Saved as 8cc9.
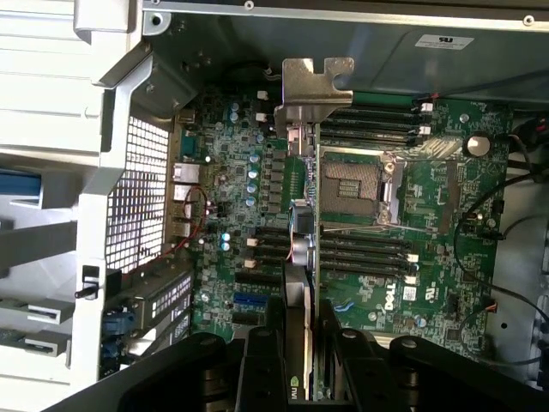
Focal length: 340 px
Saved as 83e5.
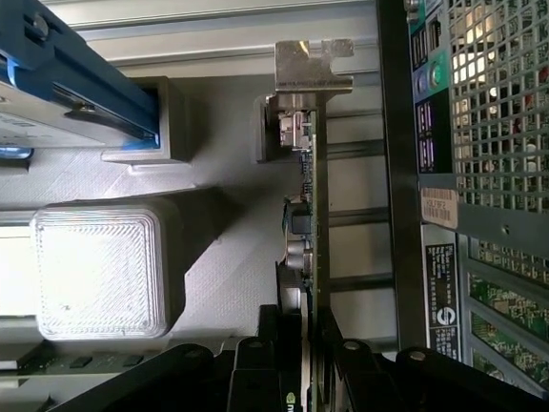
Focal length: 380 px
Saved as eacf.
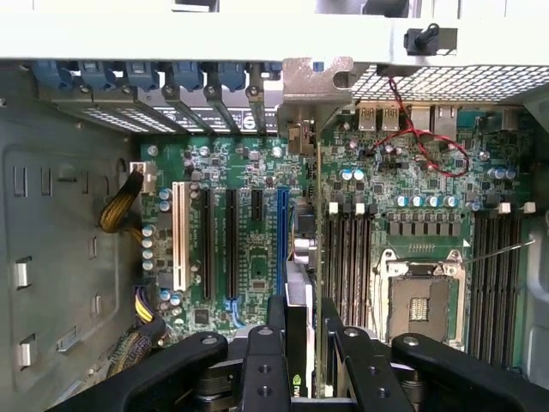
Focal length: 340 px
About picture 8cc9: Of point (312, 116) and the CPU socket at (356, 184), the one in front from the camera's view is point (312, 116).
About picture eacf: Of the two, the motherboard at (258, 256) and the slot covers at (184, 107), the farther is the motherboard.
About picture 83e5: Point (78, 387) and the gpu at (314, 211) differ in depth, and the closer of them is the gpu at (314, 211).
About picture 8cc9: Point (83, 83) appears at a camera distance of 36 cm.
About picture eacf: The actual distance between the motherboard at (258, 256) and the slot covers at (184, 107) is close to 14 cm.
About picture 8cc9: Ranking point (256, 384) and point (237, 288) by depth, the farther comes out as point (237, 288).
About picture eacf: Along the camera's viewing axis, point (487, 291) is 28 cm out.
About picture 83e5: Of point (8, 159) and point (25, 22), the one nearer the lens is point (25, 22).
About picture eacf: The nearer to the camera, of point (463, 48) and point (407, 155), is point (463, 48).
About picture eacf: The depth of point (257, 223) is 28 cm.
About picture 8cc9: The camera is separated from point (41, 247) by 31 cm.
